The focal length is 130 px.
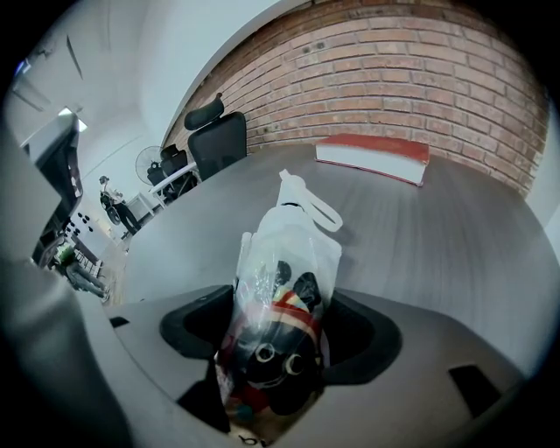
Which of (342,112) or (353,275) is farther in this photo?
(342,112)

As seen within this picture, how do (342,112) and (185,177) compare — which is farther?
(185,177)

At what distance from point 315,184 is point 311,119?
565mm

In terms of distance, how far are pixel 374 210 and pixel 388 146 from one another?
190 mm

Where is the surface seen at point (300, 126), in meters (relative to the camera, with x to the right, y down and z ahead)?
(0.121, -0.542, 0.643)

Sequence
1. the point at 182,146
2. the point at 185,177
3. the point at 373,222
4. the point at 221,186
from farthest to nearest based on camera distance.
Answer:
the point at 182,146 > the point at 185,177 > the point at 221,186 > the point at 373,222

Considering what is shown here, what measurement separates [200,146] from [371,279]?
113.5cm

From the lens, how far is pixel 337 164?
31.2cm

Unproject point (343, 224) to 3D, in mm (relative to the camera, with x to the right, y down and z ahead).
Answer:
(89, 2, 172)

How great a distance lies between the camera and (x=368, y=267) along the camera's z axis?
0.396 ft

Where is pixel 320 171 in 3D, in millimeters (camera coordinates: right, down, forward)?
(103, -129, 308)

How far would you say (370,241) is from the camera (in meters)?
0.141

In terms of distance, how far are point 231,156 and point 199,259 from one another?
80.0 cm

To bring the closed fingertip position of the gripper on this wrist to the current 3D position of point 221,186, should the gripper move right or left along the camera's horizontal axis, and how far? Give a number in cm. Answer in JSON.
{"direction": "left", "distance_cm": 17.9}

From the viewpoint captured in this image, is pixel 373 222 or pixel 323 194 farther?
pixel 323 194

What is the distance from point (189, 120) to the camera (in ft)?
2.207

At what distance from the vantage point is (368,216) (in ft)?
0.554

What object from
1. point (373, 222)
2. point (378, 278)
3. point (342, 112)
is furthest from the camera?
point (342, 112)

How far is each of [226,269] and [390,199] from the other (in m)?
0.275

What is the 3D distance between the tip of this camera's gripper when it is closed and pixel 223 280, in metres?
0.078

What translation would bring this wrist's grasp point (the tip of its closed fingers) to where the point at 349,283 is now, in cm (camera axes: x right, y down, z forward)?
(7.7, 0.7, 0.9)

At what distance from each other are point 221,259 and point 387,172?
350mm

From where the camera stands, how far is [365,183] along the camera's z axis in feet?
0.750

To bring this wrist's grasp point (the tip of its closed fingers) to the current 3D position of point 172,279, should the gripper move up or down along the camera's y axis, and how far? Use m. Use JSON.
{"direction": "down", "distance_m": 0.037}

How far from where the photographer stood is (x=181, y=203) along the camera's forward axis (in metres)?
0.406

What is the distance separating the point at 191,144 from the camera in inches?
31.87

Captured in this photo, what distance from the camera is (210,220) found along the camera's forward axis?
266mm
